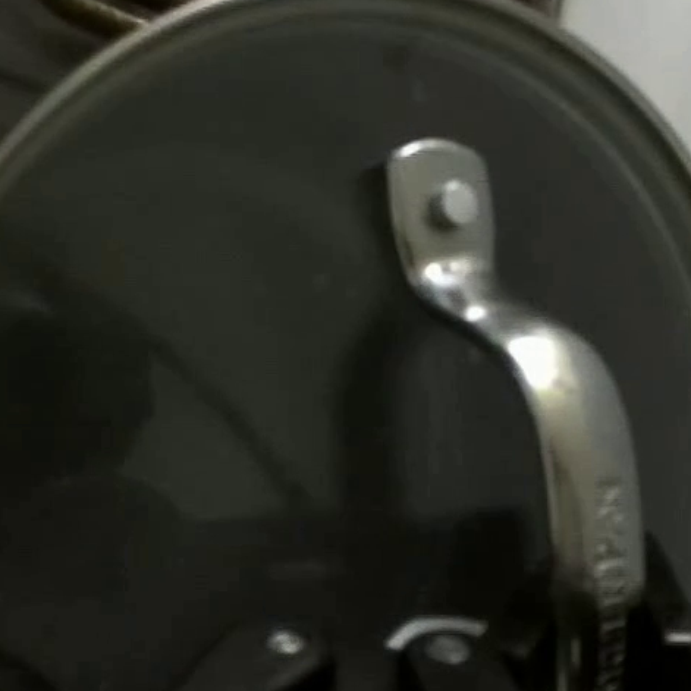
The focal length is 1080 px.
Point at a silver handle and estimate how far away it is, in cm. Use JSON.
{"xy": [437, 172], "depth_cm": 15.1}
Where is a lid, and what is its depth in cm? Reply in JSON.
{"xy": [178, 439], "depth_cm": 15.7}
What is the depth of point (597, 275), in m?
0.180
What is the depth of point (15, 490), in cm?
14.9
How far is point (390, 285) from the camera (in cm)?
16.1
